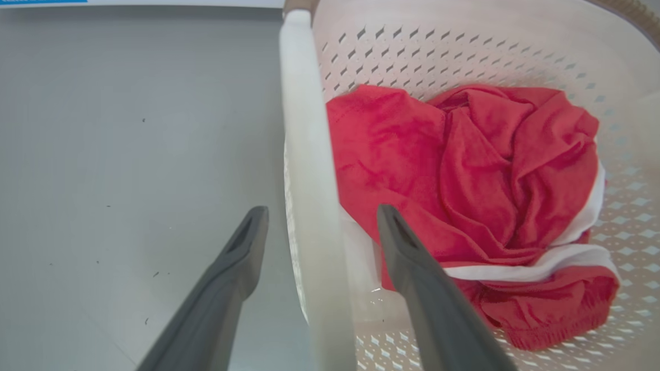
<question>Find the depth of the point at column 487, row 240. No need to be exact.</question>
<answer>Depth: 21 cm.</answer>
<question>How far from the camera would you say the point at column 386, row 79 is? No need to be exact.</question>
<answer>It's roughly 23 cm from the lens.</answer>
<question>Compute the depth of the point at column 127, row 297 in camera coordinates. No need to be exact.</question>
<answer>20 cm or so.</answer>
